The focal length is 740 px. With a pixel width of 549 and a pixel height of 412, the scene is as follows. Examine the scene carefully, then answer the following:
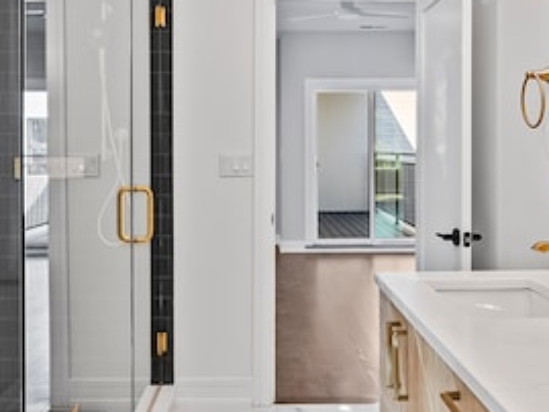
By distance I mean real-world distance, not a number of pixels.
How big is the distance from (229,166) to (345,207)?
6.43 metres

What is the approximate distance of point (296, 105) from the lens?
27.5 feet

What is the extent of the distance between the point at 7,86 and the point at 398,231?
7699 mm

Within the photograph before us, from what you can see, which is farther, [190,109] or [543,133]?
[190,109]

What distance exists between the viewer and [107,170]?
2516mm

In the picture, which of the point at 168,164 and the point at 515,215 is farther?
the point at 168,164

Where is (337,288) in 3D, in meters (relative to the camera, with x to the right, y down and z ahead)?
(0.53, 0.68, 6.33)

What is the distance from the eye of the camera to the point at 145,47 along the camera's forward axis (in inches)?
128

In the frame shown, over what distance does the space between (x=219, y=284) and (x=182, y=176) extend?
56 centimetres

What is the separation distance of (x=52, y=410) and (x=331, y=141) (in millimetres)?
8074

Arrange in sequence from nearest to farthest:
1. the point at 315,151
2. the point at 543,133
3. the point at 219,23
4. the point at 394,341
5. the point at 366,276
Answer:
1. the point at 394,341
2. the point at 543,133
3. the point at 219,23
4. the point at 366,276
5. the point at 315,151

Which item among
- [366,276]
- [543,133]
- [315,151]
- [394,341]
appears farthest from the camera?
[315,151]

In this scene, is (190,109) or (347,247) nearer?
(190,109)

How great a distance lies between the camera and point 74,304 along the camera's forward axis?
2113mm

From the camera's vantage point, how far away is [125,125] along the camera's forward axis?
282 centimetres

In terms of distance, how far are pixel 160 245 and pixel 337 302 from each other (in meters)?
2.45

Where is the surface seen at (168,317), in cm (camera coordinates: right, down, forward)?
(-51, 53, 366)

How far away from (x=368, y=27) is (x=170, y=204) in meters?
5.02

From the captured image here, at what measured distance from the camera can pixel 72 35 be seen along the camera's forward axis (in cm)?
199

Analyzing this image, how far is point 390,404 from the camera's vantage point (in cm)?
222

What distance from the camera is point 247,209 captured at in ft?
12.0

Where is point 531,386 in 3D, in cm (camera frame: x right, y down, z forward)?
(40, 28, 120)

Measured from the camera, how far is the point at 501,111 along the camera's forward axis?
2.81 m
